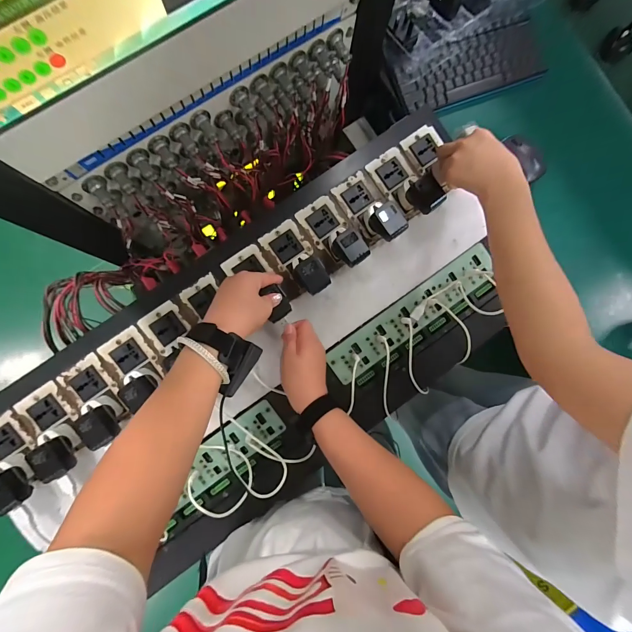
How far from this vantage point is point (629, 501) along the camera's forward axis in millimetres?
232

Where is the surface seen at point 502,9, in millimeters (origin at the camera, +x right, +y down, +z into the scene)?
(336, -550, 561)

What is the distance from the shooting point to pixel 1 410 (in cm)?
48.3

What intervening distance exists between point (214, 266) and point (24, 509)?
419 millimetres

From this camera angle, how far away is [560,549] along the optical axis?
0.349 m

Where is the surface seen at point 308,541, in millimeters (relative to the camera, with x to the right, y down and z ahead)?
(-8, 265, 375)

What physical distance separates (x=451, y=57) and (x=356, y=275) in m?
0.437

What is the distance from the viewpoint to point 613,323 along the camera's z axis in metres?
0.591

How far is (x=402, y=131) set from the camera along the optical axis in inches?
20.28

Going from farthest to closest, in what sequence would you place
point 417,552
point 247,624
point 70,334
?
point 70,334 > point 417,552 > point 247,624

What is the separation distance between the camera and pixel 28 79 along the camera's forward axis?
243 millimetres

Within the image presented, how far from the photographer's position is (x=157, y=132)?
0.434 meters

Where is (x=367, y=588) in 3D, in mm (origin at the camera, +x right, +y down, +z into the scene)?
(42, 219, 255)

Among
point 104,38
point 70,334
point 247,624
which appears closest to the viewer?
point 247,624

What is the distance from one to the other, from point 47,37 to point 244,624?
0.433 metres

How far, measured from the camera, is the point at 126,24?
0.833 ft

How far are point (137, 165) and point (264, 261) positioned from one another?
0.211 metres

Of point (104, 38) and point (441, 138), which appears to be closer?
point (104, 38)

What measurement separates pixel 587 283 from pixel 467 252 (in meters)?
0.329

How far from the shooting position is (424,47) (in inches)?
21.61

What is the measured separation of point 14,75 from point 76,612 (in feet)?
1.206

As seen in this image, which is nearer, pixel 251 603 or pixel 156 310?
pixel 251 603
